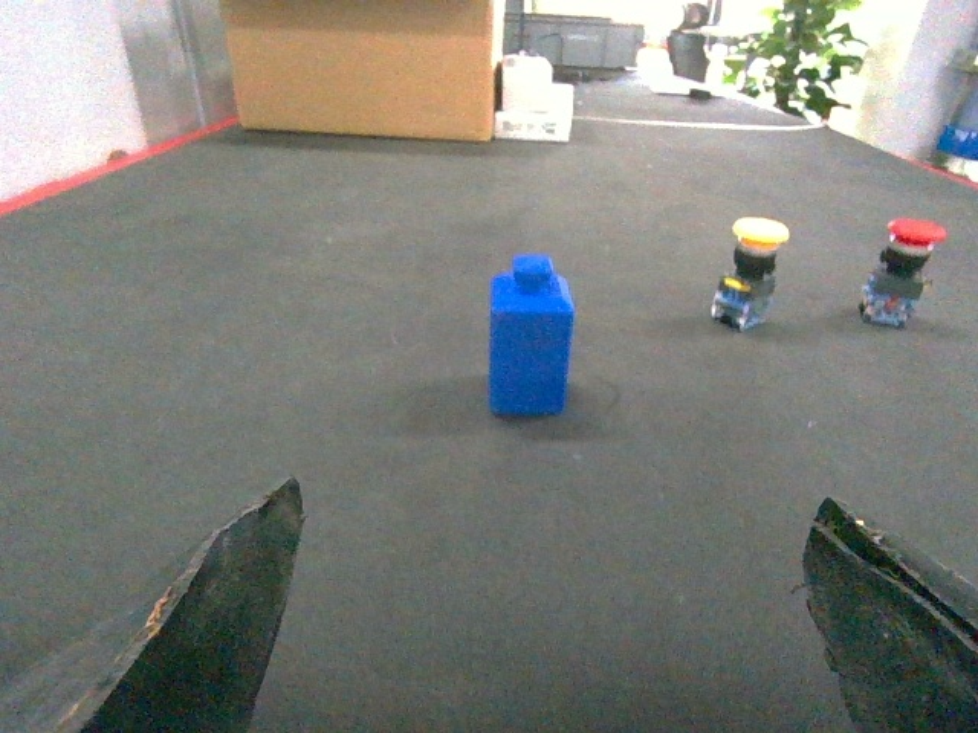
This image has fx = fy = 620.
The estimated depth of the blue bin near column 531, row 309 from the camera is 13.4 in.
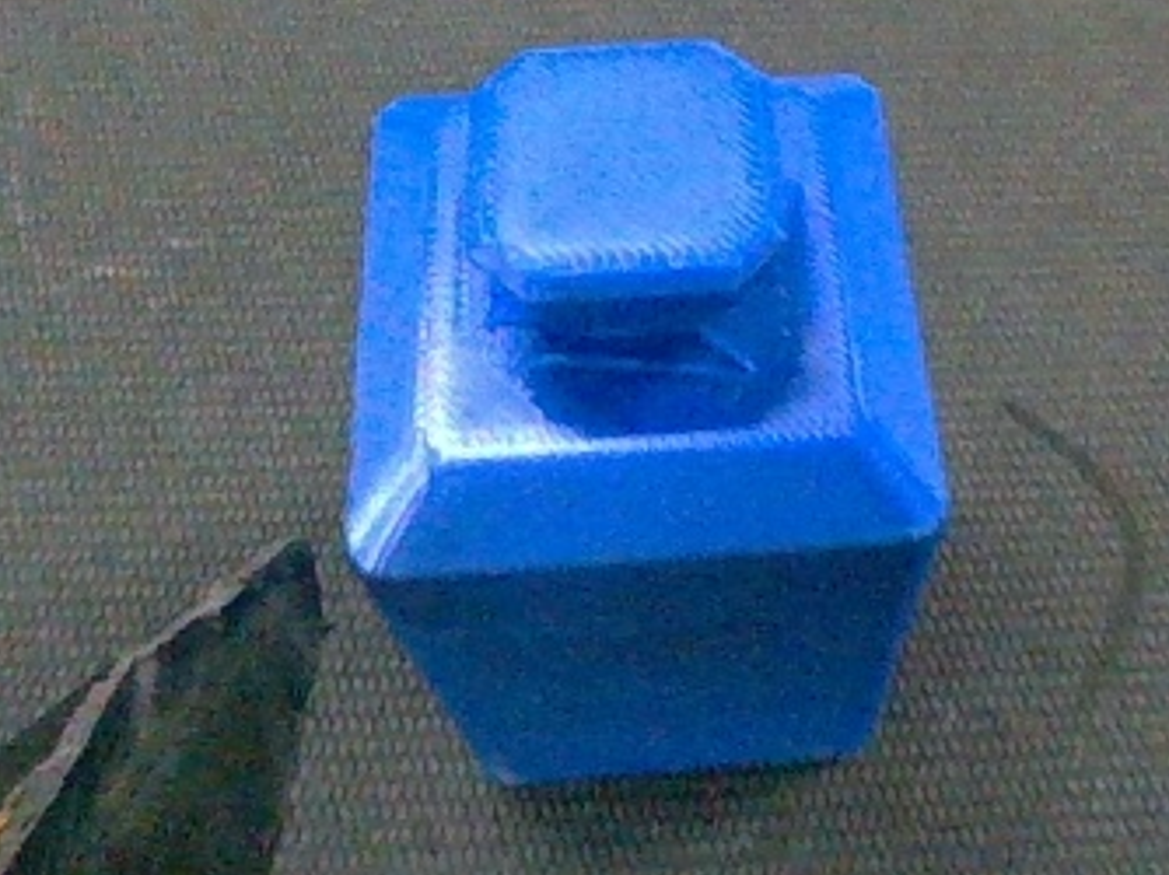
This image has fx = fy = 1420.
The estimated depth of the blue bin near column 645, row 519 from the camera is 4.2 in.
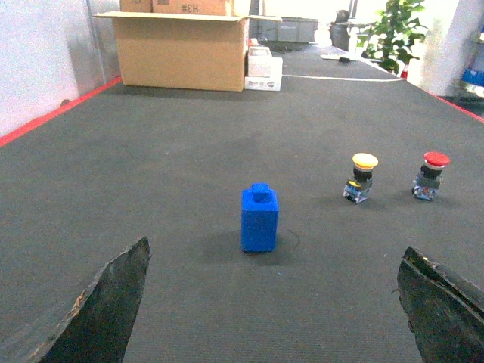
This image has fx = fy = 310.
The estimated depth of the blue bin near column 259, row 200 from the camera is 15.2 in.
